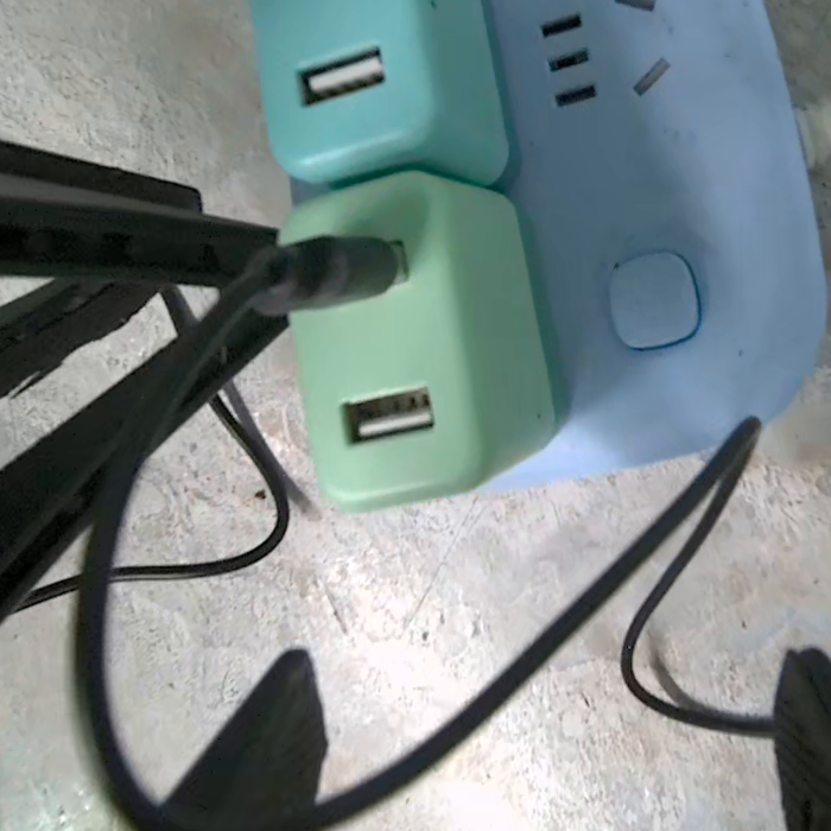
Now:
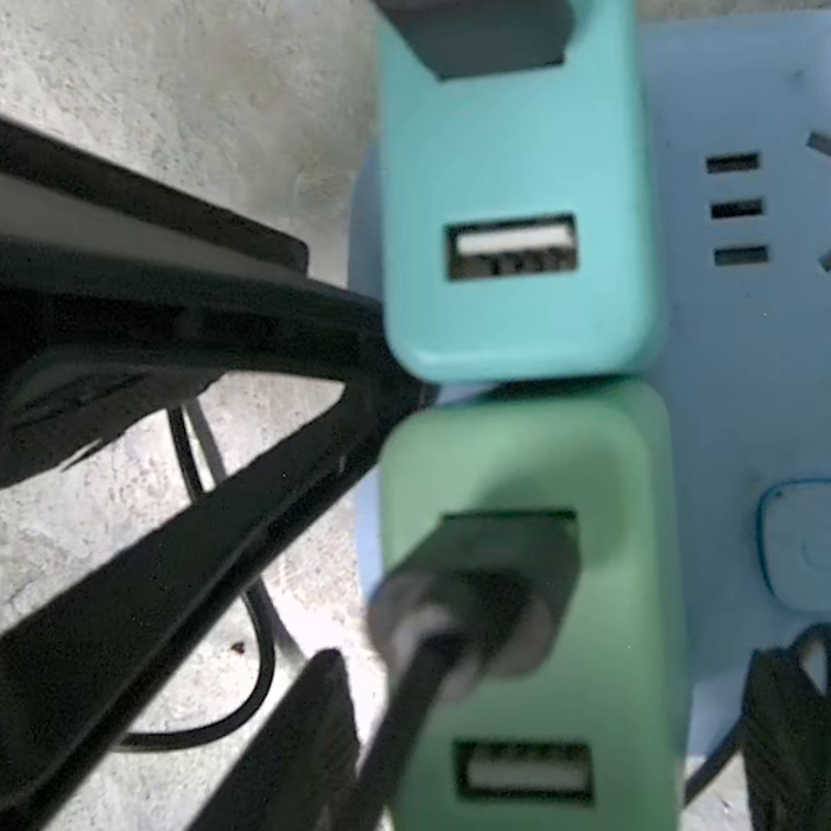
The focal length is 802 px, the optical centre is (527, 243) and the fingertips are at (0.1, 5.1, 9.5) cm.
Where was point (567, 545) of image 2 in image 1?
[388, 253]
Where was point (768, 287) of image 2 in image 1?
[598, 116]
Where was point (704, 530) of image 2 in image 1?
[565, 303]
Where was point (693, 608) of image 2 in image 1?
[560, 358]
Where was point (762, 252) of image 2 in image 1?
[591, 90]
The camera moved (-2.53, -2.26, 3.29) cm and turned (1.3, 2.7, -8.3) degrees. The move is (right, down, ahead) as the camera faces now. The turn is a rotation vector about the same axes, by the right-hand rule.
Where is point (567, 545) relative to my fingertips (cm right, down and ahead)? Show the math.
In image 1: (388, 253)
Lens distortion: small
With the camera's turn undone = (388, 253) rotated by (-1.3, -2.7, 8.3) degrees = (348, 248)
Parallax in y = 248 - 545 = -297 px
Pixels from centre = 248 - 243 = 5 px
Depth = (focal length × move down - pixels from centre × move ahead) / parallax = (802 × (-2.26) - 5 × 3.29) / (-297) = (-1812.52 - 16.45) / (-297) = -1828.97 / (-297) = 6.2 cm
Right of the camera = (x - centre x) × depth / focal length = (567 - 527) × 6.2 / 802 = 0.3 cm
Down from the camera = (y - centre y) × depth / focal length = (545 - 243) × 6.2 / 802 = 2.3 cm
From the fingertips = (right, down, depth) - fingertips = (0.3, 2.3, 6.2) - (0.1, 5.1, 9.5) = (0.2, -2.8, -3.3) cm
Between the fingers? no
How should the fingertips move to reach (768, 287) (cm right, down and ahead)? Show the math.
In image 1: (598, 116)
Lens distortion: small
With the camera's turn undone = (598, 116) rotated by (-1.3, -2.7, 8.3) degrees = (576, 144)
Parallax in x = 576 - 768 = -192 px
Pixels from centre = 576 - 527 = 49 px
Depth = (focal length × move right - pixels from centre × move ahead) / parallax = (802 × (-2.53) - 49 × 3.29) / (-192) = (-2029.06 - 161.21) / (-192) = -2190.27 / (-192) = 11.4 cm
Right of the camera = (x - centre x) × depth / focal length = (768 - 527) × 11.4 / 802 = 3.4 cm
Down from the camera = (y - centre y) × depth / focal length = (287 - 243) × 11.4 / 802 = 0.6 cm
From the fingertips = (right, down, depth) - fingertips = (3.4, 0.6, 11.4) - (0.1, 5.1, 9.5) = (3.3, -4.5, 1.9) cm
Between the fingers? no
